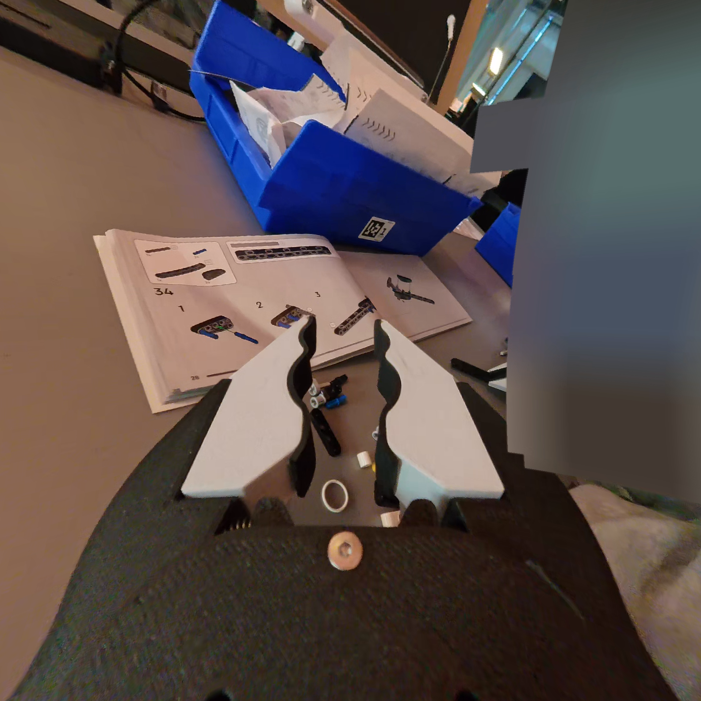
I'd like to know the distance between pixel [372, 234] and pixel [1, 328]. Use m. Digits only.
0.308
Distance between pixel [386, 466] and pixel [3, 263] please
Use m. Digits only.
0.206
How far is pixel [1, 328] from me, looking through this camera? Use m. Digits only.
0.130
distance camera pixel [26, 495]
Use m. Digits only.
0.105
